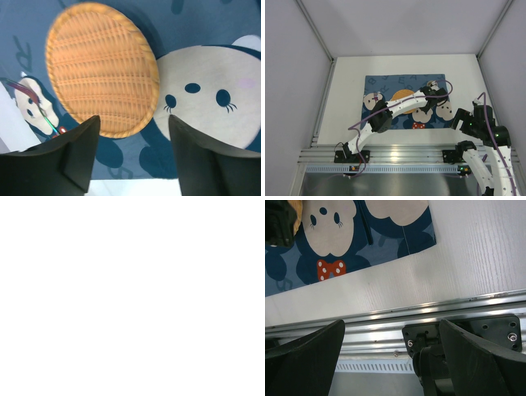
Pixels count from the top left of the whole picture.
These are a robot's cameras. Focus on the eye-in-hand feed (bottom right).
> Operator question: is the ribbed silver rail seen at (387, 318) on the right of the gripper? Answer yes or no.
No
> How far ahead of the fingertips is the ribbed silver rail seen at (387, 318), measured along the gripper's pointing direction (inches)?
4.1
